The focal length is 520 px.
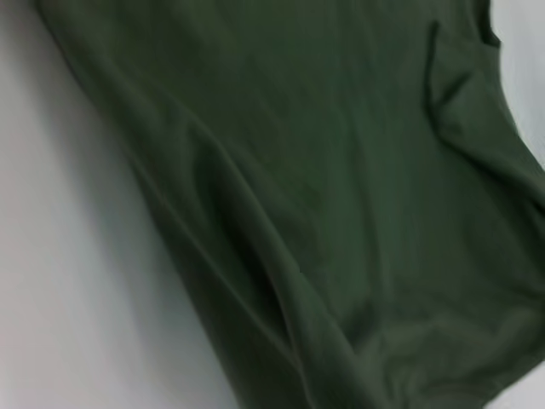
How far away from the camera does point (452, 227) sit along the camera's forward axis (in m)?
0.452

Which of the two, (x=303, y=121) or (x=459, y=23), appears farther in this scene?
(x=459, y=23)

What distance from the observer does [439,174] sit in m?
0.451

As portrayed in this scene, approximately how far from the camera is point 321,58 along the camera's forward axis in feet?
1.150

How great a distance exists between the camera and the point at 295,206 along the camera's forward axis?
31.3 cm

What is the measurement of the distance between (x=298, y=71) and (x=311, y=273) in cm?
12.9

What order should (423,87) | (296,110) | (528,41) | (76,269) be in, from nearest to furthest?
1. (76,269)
2. (296,110)
3. (423,87)
4. (528,41)

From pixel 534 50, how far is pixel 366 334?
54.4cm

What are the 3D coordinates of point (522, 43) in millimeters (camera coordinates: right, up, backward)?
(322, 207, -660)

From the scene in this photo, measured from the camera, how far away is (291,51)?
329 mm

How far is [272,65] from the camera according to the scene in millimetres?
316

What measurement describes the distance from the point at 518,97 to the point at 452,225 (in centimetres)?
25.4

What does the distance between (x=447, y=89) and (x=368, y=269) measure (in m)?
0.212

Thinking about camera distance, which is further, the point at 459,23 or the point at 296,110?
the point at 459,23

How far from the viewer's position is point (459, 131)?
1.526 ft

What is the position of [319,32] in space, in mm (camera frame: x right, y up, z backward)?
(36, 117, -349)

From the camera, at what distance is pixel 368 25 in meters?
0.392

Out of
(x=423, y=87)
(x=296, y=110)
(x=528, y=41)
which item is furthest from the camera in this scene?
(x=528, y=41)

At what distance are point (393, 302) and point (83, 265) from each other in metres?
0.230

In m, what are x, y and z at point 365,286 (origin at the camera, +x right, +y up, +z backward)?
(0.067, -0.053, -0.350)

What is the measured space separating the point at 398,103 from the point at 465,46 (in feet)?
0.492

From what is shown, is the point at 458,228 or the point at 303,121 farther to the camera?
the point at 458,228

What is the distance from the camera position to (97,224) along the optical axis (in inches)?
8.69
